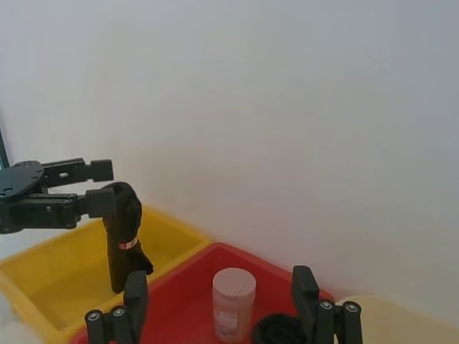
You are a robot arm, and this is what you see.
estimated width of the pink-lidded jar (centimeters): 4
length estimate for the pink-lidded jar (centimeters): 9
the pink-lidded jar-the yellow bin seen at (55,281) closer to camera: pink-lidded jar
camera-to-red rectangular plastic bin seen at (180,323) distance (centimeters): 44
